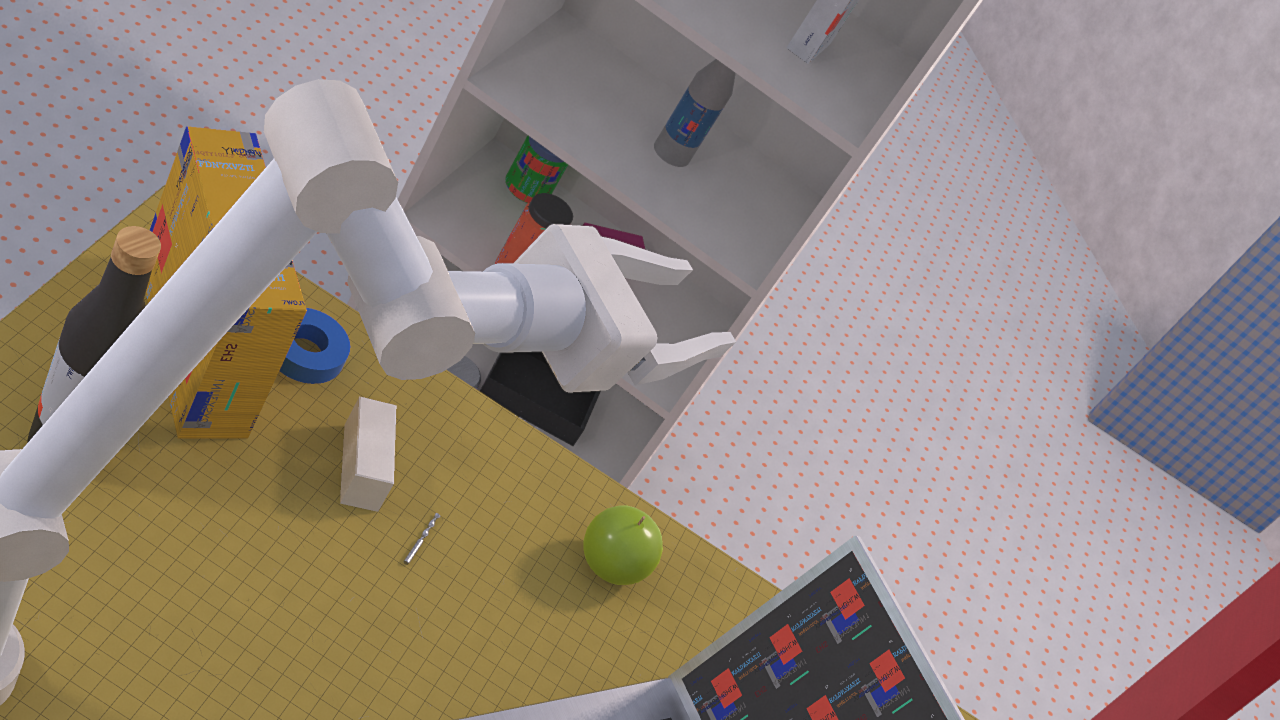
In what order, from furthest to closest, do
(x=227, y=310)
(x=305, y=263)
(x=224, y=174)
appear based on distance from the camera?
(x=305, y=263) → (x=224, y=174) → (x=227, y=310)

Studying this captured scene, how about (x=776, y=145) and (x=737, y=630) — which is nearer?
(x=737, y=630)

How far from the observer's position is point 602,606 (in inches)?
56.83

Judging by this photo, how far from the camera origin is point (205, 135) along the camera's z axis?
136.6 centimetres

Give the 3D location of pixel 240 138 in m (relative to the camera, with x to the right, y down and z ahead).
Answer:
(-0.326, -0.181, 1.382)

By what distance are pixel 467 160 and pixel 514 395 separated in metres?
0.395

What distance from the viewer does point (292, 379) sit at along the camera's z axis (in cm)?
145.7

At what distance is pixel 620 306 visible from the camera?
1.035 metres

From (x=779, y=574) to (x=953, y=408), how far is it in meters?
0.712

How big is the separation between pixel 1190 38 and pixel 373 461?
117.83 inches

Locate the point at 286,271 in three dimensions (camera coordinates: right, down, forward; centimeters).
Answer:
(-27.2, -6.8, 130.6)

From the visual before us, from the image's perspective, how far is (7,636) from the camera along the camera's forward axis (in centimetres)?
111.8

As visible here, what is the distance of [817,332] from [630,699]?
207.1 cm

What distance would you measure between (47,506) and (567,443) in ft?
6.114

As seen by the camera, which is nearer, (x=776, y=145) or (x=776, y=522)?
(x=776, y=145)

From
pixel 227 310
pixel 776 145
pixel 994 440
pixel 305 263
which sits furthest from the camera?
pixel 994 440

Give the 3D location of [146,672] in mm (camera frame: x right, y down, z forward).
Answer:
(-354, 224, 1215)

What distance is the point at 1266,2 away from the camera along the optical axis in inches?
144.93

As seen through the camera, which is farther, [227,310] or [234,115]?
[234,115]

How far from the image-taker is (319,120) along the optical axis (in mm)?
871

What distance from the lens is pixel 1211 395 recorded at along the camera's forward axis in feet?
11.358

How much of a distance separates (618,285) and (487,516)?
45.8 centimetres

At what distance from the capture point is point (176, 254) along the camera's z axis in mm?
1377
